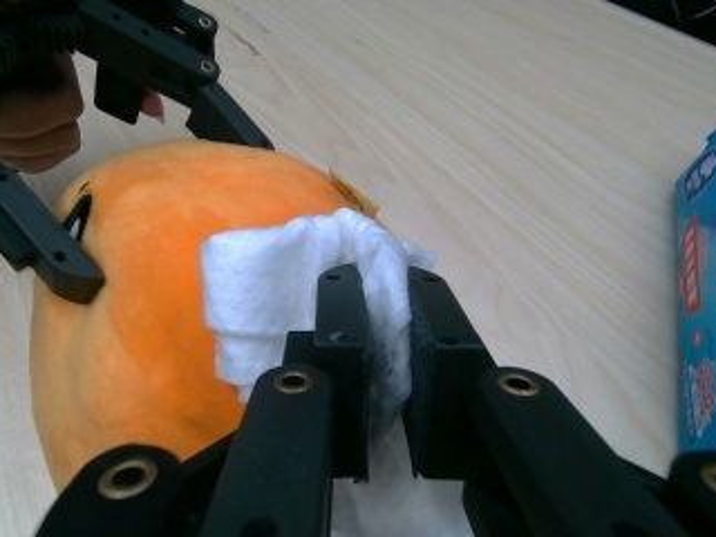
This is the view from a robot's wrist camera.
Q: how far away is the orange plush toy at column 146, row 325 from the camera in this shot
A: roughly 102 millimetres
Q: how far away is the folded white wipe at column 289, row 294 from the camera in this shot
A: roughly 93 millimetres
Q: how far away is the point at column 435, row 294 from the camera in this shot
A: roughly 89 millimetres
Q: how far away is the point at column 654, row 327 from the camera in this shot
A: roughly 238 millimetres
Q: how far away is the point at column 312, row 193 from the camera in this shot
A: roughly 120 millimetres
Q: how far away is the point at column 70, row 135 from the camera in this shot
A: roughly 197 millimetres
